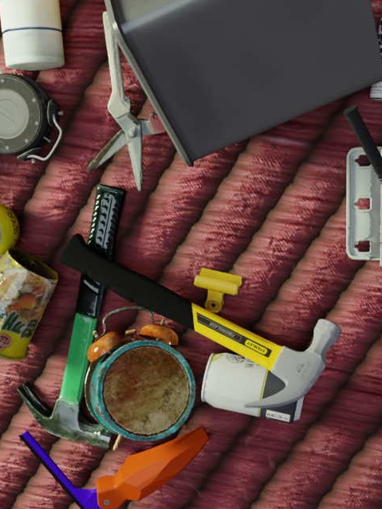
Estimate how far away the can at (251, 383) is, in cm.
84.7
